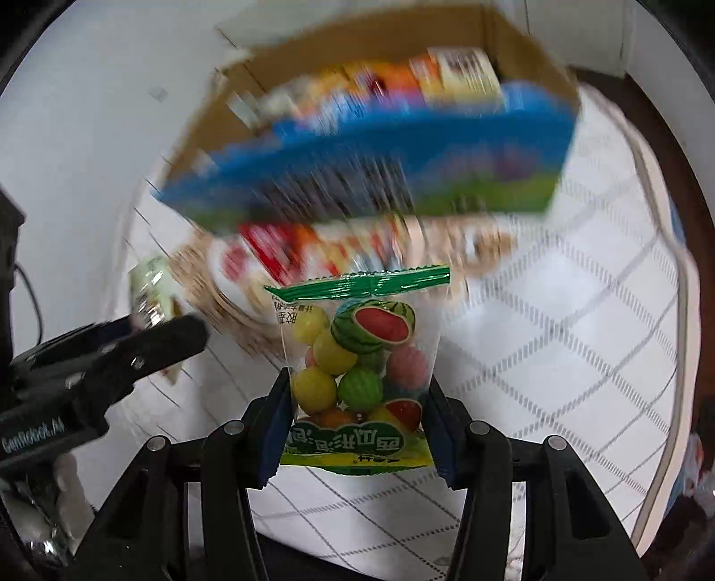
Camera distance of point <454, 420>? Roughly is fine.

3 in.

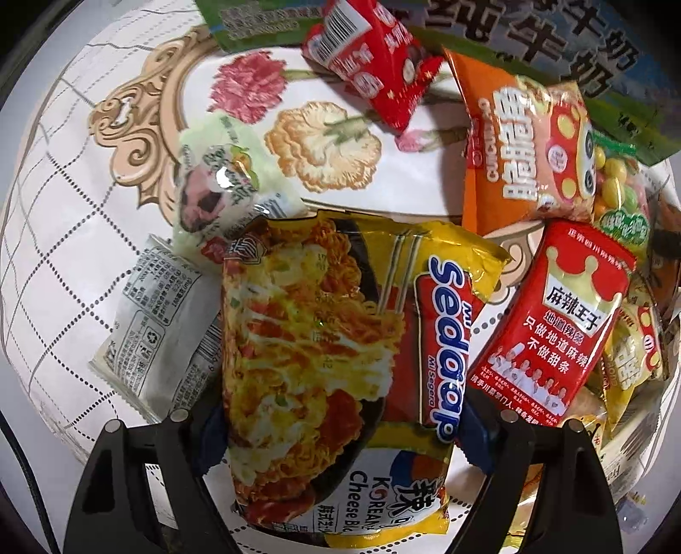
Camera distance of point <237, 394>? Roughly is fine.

3 in.

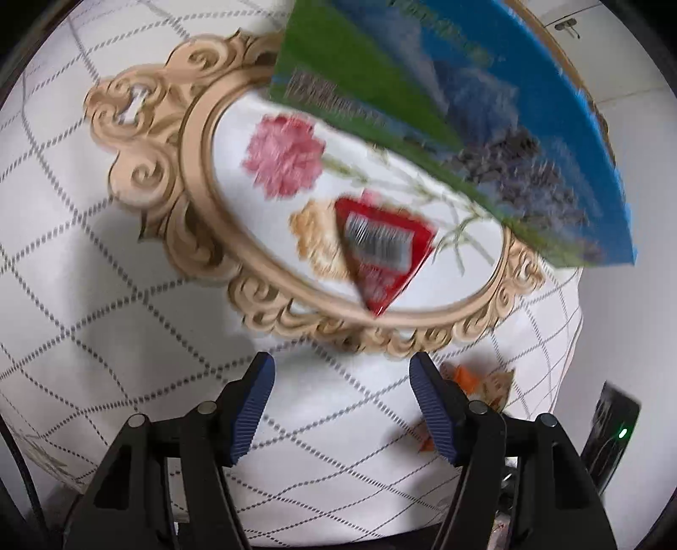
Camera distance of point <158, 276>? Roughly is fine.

5 in.

